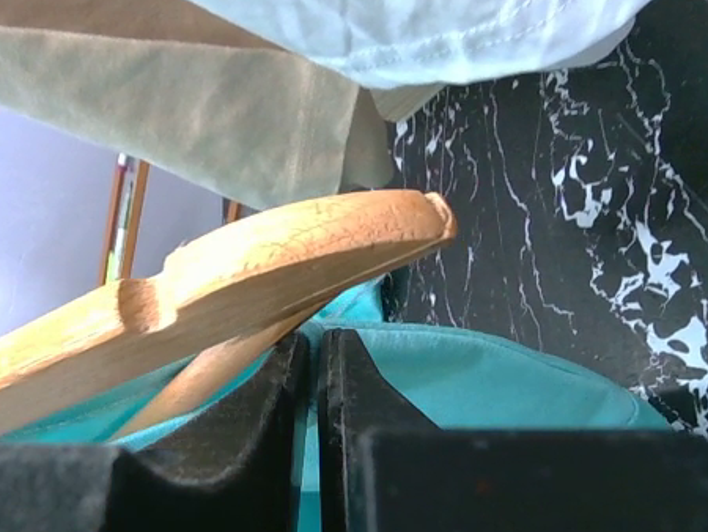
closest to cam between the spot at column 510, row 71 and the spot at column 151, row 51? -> spot at column 510, row 71
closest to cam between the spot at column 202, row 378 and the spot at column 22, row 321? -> spot at column 202, row 378
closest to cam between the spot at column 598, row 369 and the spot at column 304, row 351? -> spot at column 304, row 351
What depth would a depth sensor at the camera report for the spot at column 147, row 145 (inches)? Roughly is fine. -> 9
